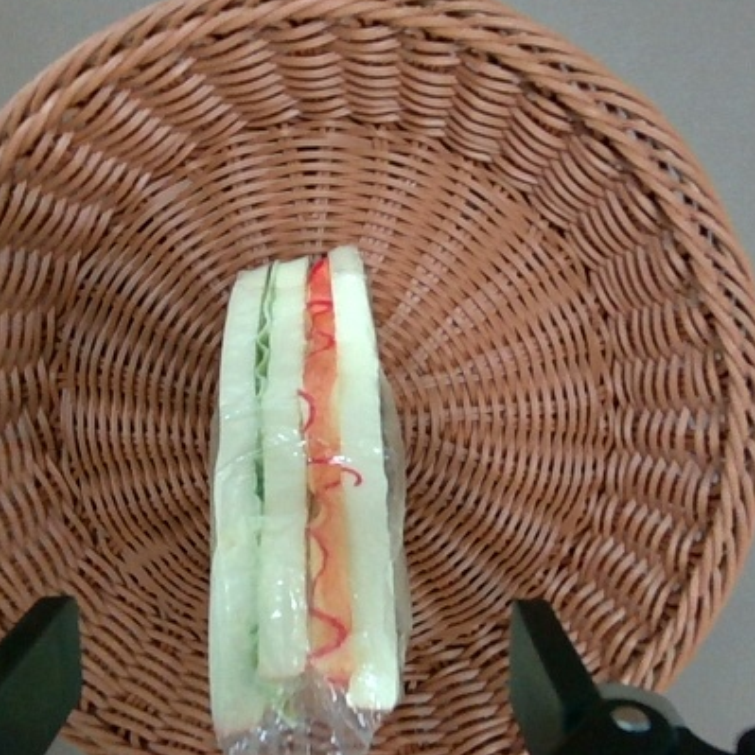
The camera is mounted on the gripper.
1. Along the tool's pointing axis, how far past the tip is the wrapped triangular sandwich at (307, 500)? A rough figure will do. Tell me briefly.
0.04 m or so.
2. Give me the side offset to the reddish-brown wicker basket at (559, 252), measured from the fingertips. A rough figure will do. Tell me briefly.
0.09 m right, more or less.
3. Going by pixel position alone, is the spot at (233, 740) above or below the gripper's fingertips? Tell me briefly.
The spot at (233, 740) appears below the gripper's fingertips in the frame.
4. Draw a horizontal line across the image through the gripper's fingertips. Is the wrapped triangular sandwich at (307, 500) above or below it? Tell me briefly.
In the image, the wrapped triangular sandwich at (307, 500) is above the gripper's fingertips.
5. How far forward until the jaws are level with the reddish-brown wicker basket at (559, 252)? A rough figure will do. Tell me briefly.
I'd say 0.12 m.
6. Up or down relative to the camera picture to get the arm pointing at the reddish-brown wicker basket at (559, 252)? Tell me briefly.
I'd say up.
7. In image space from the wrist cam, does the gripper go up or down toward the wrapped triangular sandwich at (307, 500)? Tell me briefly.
Up.
